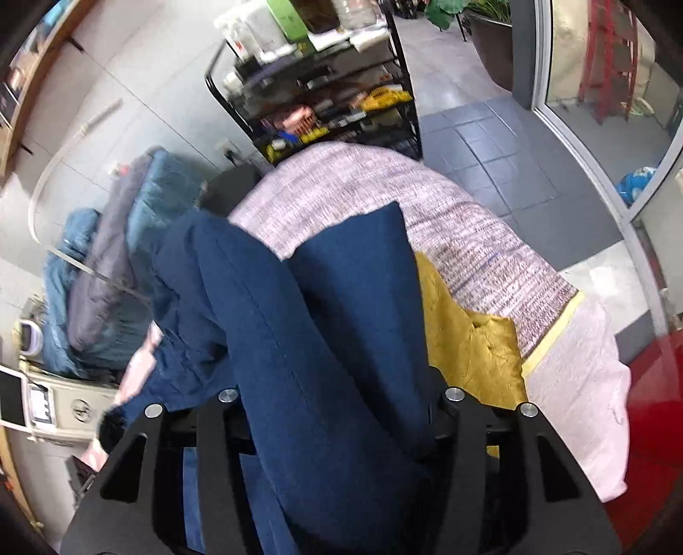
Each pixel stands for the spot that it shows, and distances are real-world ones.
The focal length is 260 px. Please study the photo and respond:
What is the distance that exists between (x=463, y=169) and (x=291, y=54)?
3.051ft

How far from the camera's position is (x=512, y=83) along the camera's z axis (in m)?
1.027

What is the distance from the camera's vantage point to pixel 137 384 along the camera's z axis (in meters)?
0.448

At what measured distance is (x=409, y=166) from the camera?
0.972 feet

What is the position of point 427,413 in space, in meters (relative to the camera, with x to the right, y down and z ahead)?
(0.028, 0.044, 0.074)

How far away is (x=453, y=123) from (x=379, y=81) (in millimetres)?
986

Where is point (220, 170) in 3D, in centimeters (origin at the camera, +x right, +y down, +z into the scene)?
(-59.6, -52.7, 113.1)

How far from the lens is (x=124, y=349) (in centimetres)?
103.6

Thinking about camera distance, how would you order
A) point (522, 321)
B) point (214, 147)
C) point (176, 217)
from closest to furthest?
point (522, 321) < point (176, 217) < point (214, 147)

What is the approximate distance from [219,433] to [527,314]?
0.229m

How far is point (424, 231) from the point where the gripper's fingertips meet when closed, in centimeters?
15.6

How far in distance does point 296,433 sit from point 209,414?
0.028 meters

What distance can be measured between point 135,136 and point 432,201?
4.103 feet

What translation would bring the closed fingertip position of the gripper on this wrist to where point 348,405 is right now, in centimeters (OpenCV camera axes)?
(0.1, 0.4, -5.4)

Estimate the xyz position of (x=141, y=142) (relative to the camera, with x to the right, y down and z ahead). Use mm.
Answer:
(-894, -605, 810)

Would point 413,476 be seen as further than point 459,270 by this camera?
No

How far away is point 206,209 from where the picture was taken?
889 mm

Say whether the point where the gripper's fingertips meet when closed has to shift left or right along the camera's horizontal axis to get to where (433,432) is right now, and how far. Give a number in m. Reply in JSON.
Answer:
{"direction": "right", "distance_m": 0.028}

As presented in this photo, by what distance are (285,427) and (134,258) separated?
0.843 m

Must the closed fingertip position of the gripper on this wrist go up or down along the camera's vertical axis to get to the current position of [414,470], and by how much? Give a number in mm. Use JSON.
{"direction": "down", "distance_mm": 26}

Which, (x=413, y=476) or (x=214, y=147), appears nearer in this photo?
(x=413, y=476)

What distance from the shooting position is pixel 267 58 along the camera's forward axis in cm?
36.2

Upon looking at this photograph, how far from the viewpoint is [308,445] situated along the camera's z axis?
2.49 inches

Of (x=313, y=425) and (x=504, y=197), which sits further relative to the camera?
(x=504, y=197)

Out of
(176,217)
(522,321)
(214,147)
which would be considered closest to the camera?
(522,321)

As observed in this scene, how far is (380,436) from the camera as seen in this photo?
7.1 cm

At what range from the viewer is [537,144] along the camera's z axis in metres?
0.911
